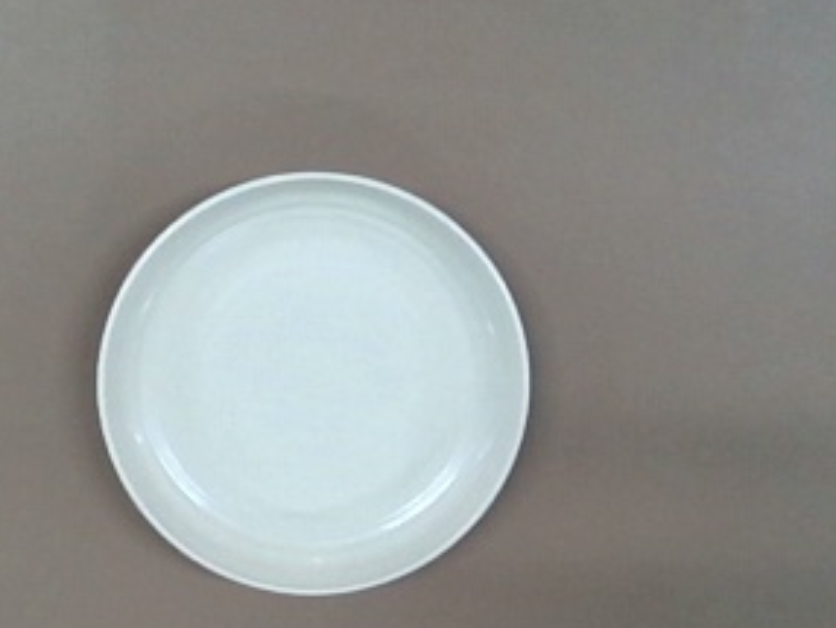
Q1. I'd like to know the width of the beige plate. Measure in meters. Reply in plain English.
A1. Just about 0.199 meters.

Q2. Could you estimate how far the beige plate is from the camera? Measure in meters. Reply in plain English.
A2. Close to 0.538 meters.

